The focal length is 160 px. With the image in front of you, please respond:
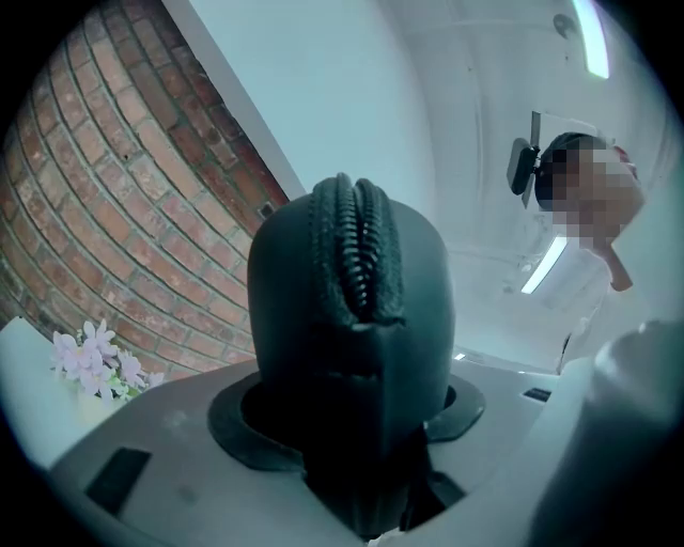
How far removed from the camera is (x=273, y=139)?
26.6cm

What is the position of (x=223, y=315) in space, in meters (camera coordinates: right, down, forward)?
(-0.338, 0.119, 0.381)

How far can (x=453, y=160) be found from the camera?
1310 mm

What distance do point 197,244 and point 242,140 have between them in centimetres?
29.2

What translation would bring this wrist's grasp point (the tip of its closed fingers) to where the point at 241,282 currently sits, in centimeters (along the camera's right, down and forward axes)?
(-30.3, -2.6, 30.1)

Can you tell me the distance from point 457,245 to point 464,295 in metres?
1.088

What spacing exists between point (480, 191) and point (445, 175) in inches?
17.26

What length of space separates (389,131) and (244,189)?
0.689m

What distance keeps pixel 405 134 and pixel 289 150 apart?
85.1cm

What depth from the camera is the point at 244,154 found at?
1.085 ft

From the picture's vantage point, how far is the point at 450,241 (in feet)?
7.019

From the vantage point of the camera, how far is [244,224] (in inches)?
15.23

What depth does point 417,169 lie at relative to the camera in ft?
3.236

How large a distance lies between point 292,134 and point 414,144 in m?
0.997

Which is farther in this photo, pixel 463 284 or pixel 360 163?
pixel 463 284

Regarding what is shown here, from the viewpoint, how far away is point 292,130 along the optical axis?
283 mm

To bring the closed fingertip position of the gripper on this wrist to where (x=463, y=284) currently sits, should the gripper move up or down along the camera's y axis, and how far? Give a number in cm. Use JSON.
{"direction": "down", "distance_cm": 14.3}

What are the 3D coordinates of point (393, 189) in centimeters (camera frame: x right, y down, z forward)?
(23.7, -41.0, 72.8)

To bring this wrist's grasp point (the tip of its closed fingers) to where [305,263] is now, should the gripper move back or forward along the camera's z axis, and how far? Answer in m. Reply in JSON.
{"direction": "back", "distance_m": 0.058}

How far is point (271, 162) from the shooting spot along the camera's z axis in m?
0.334

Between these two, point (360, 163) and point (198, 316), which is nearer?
point (198, 316)

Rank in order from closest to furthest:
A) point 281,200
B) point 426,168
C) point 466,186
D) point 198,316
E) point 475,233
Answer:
point 198,316 → point 281,200 → point 426,168 → point 466,186 → point 475,233

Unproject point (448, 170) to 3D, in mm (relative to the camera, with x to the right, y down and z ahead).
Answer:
(1122, -1124, 1423)

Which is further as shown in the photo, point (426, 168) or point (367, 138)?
point (426, 168)

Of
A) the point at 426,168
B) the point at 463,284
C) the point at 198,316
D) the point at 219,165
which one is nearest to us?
the point at 219,165

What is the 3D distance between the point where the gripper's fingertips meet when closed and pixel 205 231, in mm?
428

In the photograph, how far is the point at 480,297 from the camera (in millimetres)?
2291
